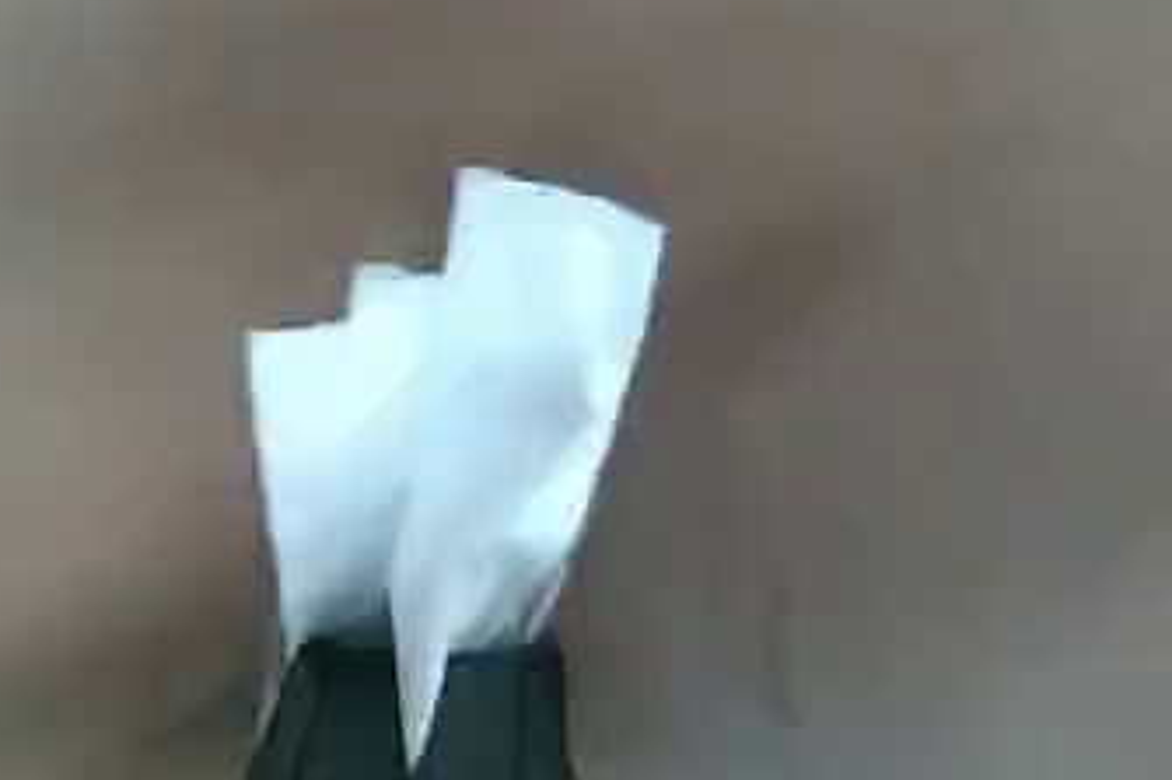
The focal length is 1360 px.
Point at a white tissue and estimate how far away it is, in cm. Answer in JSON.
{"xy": [439, 421], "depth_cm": 15.3}
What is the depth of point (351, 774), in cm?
11.8
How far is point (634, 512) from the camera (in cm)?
16.4
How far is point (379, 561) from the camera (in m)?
0.152
